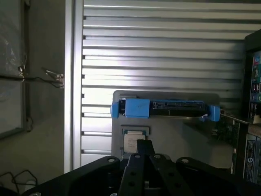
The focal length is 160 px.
(1) does the surface at x=190, y=165 exceed 5.9 cm in distance from the camera
Write 1 for yes and 0 for no.
Solution: 1
(2) What is the direct line distance between the hard drive at x=163, y=108 and the cpu at x=132, y=141? Roughly is fine.
Solution: ~16 cm
(3) what depth is the cpu at x=132, y=141 at
Roughly is fine.
Solution: ~32 cm
(4) In this picture, how far from the camera is the hard drive at x=163, y=108? Roughly is fine.
Solution: ~18 cm
(5) Measure how far the surface at x=58, y=38 and the surface at x=56, y=71 are from each other. Roughly is fine.
Solution: ~23 cm
(6) Find the depth of the surface at x=99, y=137. Roughly is fine.
Solution: ~34 cm
(7) Taking depth into account, what's the distance between the surface at x=99, y=137 and the surface at x=190, y=165? Roughly is fine.
Solution: ~26 cm
